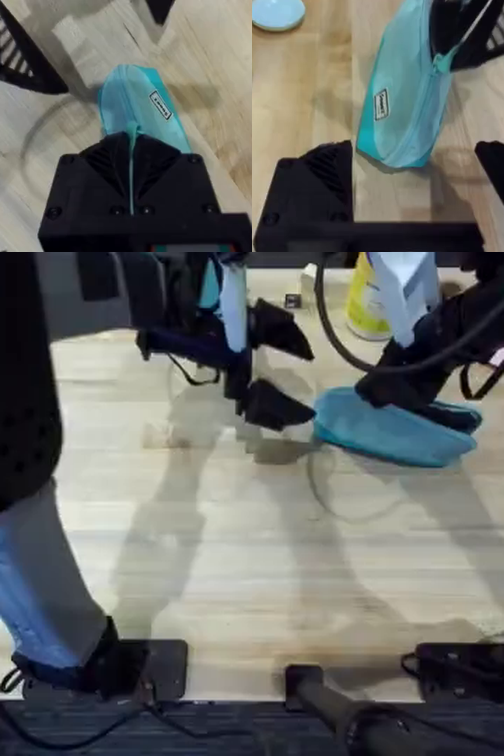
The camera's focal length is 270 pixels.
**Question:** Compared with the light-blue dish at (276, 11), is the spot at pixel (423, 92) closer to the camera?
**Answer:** yes

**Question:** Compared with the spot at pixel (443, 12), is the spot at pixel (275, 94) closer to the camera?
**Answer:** no

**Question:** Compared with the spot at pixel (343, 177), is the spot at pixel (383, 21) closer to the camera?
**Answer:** no

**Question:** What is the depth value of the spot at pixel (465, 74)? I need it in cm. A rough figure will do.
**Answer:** 38 cm

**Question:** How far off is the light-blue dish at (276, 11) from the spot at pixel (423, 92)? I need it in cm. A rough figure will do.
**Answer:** 28 cm

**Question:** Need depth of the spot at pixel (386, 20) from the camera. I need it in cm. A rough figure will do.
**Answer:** 42 cm

